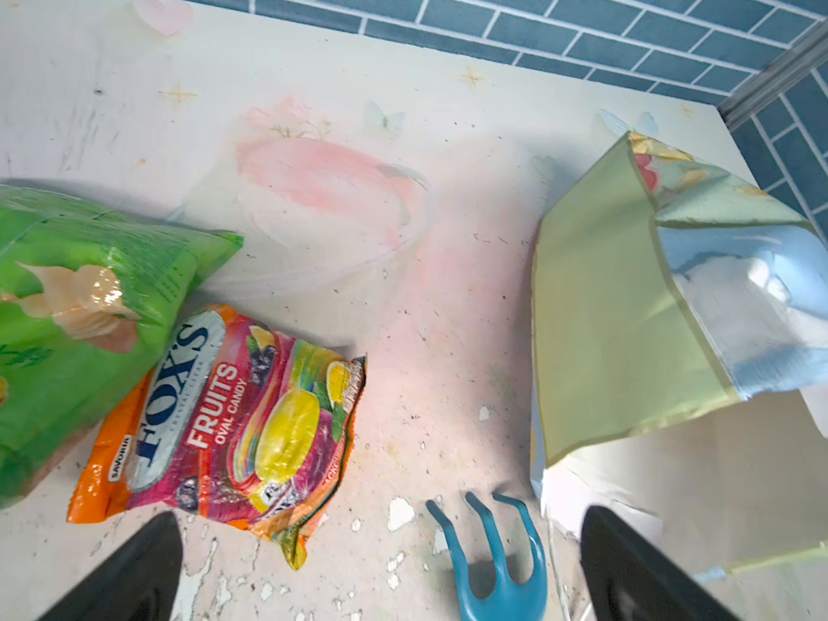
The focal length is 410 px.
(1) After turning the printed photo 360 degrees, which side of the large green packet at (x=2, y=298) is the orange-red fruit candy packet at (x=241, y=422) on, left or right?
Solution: right
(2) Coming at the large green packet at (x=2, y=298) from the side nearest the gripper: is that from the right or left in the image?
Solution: right
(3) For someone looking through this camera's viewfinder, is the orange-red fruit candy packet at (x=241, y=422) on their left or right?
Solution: left
